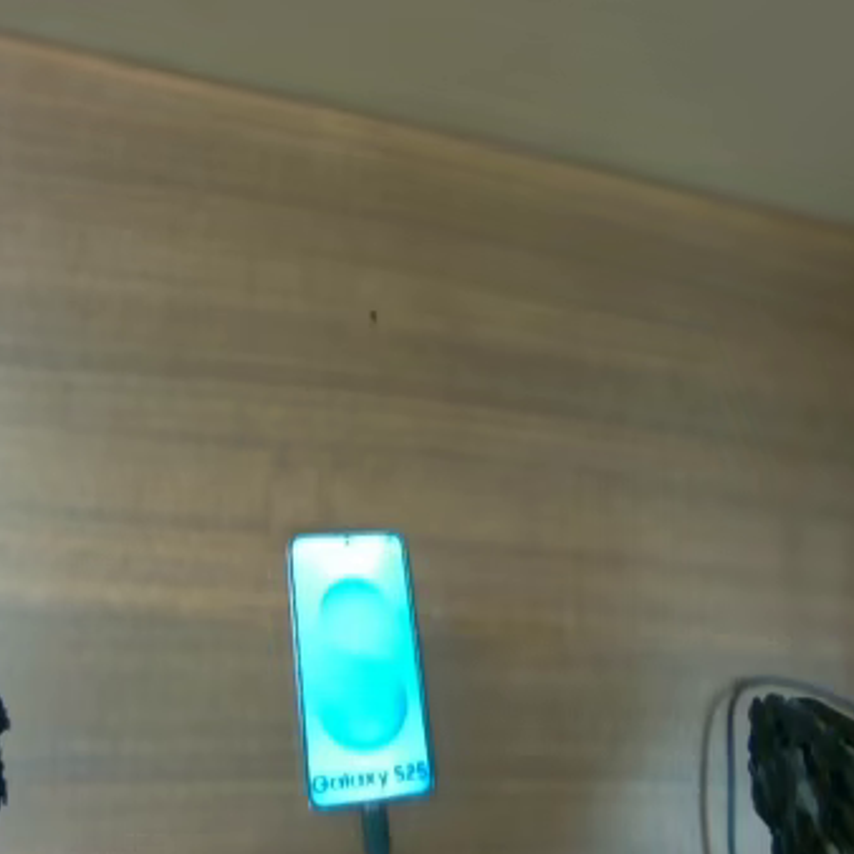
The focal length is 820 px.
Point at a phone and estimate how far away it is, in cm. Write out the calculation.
Location: (357, 665)
Edges: (341, 534), (373, 803)
Span in the image = sqrt((373 - 341)^2 + (803 - 534)^2) = 271 px
Actual span ≈ 14.6 cm
Depth = focal length * actual span / span in the image = 820 * 14.6 / 271 = 44.2 cm
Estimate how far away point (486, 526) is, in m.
0.515
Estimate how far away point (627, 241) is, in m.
0.646
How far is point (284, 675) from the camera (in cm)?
44.6
